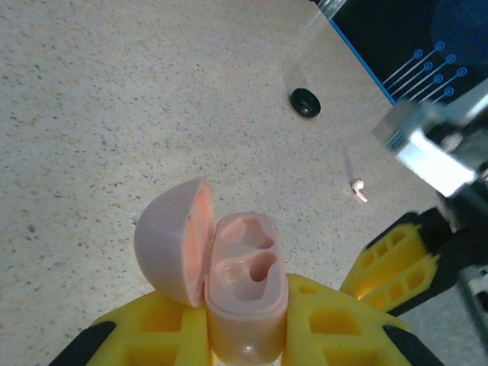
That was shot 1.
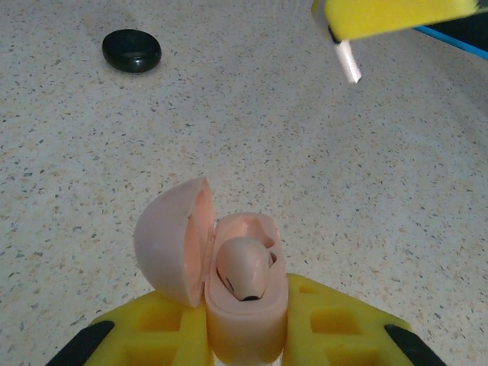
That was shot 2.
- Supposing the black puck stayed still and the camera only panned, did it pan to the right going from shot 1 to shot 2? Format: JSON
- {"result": "yes"}
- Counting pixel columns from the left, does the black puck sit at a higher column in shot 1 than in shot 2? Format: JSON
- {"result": "yes"}
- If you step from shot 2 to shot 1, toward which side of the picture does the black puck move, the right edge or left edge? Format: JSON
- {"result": "right edge"}
